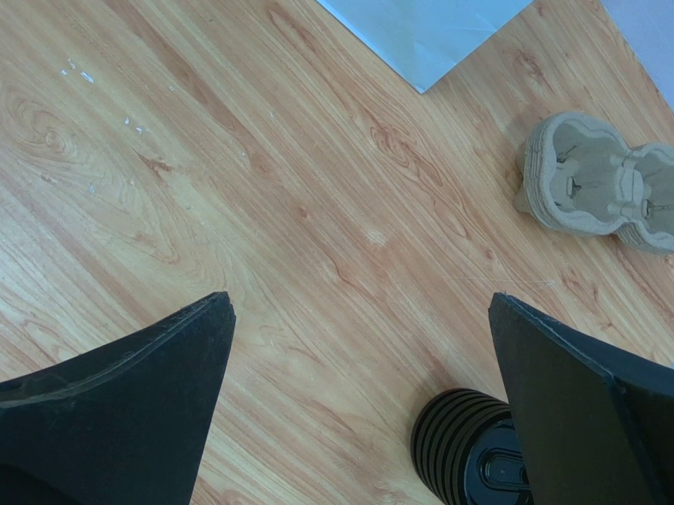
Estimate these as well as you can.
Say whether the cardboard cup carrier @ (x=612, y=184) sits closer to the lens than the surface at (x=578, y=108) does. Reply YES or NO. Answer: YES
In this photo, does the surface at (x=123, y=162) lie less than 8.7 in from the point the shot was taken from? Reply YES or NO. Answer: NO
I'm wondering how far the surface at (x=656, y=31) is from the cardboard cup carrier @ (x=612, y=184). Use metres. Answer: I'd say 0.230 m.
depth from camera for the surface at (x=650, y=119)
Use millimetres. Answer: The surface at (x=650, y=119) sits about 515 mm away.
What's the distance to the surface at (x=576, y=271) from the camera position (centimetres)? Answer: The depth is 45.5 cm.
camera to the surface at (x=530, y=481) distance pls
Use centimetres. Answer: About 11.4 cm from the camera.
